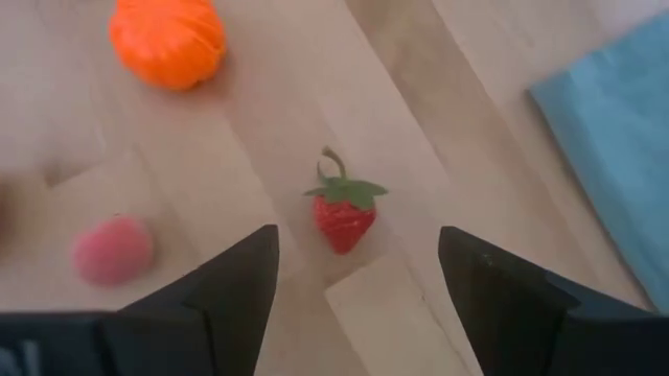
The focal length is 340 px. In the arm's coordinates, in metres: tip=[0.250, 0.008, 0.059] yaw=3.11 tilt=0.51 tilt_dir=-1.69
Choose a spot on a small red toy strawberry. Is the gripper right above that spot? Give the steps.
Small red toy strawberry: at (345, 210)
Going straight down, the gripper lands at: (349, 241)
Error right in the picture ≈ -0.002 m
Error up in the picture ≈ 0.014 m
Picture right, in the arm's axes = (cos(yaw), sin(yaw)) = (cos(3.11), sin(3.11)) = (-1.000, 0.032)
Picture up, in the arm's axes = (-sin(yaw), cos(yaw)) = (-0.032, -1.000)
Move = error right × picture right + error up × picture up = -0.002 × (-1.000, 0.032) + 0.014 × (-0.032, -1.000) = (0.002, -0.014) m
Goal = tip + move = (0.250, 0.008) + (0.002, -0.014) = (0.252, -0.006) m
Distance to move = √(0.002² + (-0.014)²) = 0.014 m
Lined up (within 0.02 m)? 0.014 < 0.02, so yes
